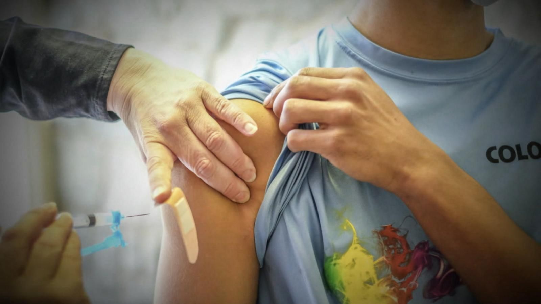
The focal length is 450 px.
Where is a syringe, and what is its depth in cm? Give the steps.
Position in the image: (97, 219)
Edges: (73, 222), (148, 213)
Span in pixels = √((148 - 73)² + (222 - 213)²) = 76 px
Actual span ≈ 7.0 cm
Distance from the camera = focal length · actual span / span in pixels = 450 · 7.0 / 76 = 41.4 cm
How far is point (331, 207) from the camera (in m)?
0.44
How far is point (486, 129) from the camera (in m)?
0.48
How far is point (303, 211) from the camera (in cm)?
42.7
